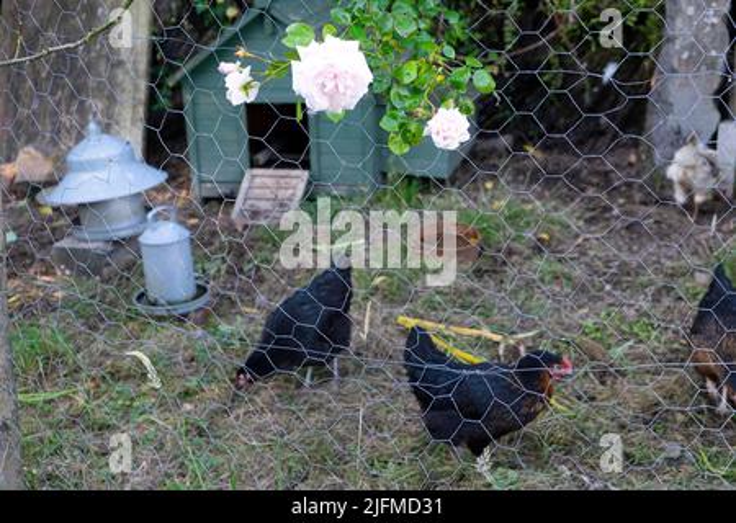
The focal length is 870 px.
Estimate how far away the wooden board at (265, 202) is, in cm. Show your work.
Endpoints: (236, 198), (302, 198)
Physical size ≈ 26.0 cm
Apparent size = 302 - 236 = 66 px
Distance from the camera = focal length * physical size / apparent size = 870 * 26.0 / 66 = 342.7 cm
